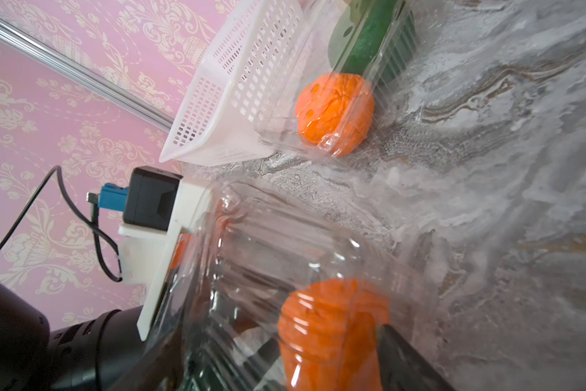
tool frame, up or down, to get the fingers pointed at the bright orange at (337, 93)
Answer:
Up.
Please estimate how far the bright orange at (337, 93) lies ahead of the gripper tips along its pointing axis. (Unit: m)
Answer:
0.143 meters.
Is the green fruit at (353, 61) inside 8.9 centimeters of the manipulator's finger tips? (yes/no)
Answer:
No.
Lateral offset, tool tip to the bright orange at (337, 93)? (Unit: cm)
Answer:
4.6 centimeters right.
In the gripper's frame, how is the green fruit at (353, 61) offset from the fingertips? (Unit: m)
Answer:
0.061 meters right, 0.097 meters up, 0.161 meters forward.
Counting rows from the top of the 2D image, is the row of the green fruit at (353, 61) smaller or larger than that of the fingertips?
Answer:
Smaller.
